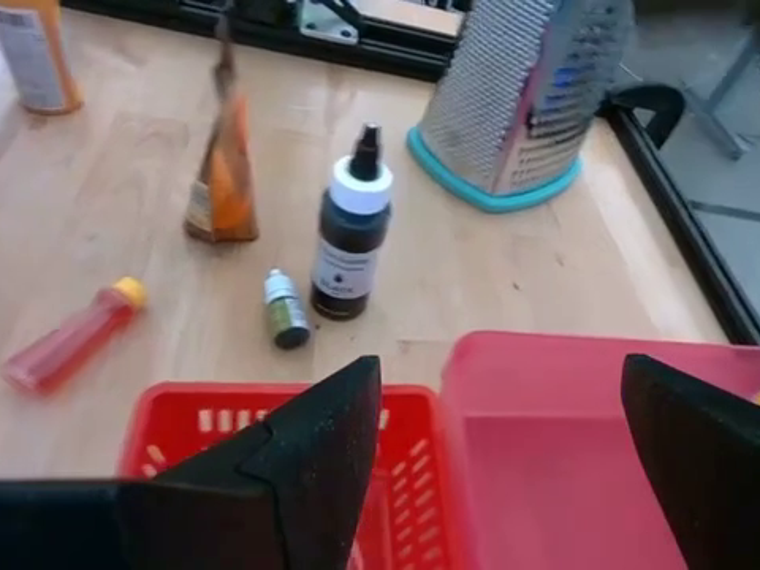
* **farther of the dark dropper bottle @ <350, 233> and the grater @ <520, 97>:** grater
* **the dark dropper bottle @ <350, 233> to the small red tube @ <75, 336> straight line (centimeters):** 13.5
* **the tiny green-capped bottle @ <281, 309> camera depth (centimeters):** 27.1
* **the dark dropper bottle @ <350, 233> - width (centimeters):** 3.4
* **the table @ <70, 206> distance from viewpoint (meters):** 0.296
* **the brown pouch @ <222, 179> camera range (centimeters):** 26.6
